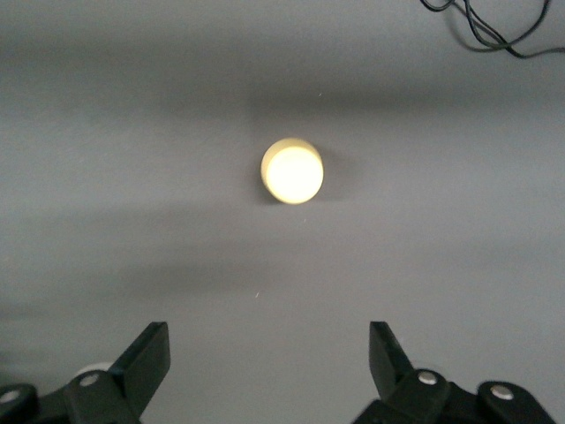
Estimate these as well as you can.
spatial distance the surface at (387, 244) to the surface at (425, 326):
13.5 cm
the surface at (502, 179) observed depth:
43.7 cm
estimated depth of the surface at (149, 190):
42.7 cm
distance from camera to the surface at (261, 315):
46.6 cm
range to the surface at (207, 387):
48.7 cm
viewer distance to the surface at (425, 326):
47.7 cm
